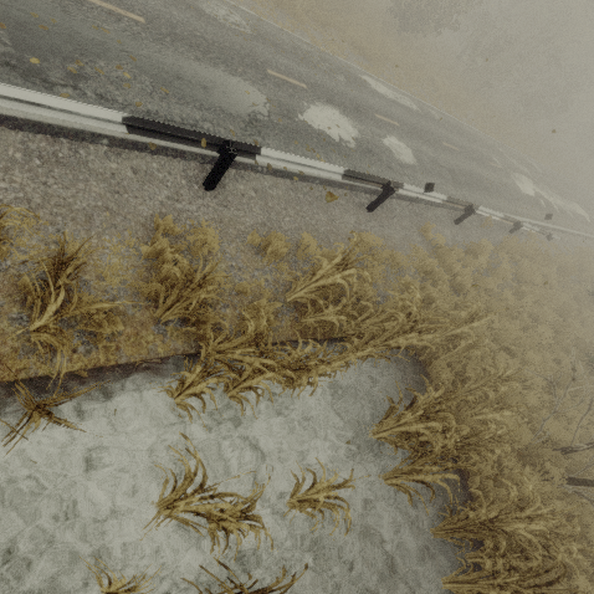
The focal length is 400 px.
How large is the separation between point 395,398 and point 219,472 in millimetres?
3973

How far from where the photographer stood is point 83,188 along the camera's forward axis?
5452mm

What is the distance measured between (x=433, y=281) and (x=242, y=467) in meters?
7.53

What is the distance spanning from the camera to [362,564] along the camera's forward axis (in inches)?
220

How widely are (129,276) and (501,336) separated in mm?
9838

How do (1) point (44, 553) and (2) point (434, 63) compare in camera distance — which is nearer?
(1) point (44, 553)

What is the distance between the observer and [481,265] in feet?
44.4

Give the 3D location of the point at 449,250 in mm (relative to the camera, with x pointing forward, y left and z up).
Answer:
(11452, -4130, 1300)

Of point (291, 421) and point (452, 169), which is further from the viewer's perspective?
point (452, 169)

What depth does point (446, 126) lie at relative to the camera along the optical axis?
802 inches

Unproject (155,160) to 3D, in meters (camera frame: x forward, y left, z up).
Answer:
(6.61, 2.45, 2.35)

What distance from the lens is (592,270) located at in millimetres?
22100

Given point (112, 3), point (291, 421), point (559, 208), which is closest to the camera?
point (291, 421)

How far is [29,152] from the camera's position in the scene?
5163mm

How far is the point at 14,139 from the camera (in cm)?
508

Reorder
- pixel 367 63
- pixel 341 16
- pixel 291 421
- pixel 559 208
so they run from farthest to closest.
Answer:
pixel 559 208, pixel 341 16, pixel 367 63, pixel 291 421

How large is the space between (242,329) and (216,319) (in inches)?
25.1

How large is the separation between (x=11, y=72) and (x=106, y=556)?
21.5ft

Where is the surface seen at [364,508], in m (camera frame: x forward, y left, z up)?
(6.08, -0.97, -3.14)

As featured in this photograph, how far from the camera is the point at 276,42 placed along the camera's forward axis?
491 inches

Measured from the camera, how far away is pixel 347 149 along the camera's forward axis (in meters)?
11.4

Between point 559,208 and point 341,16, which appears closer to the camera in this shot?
point 341,16
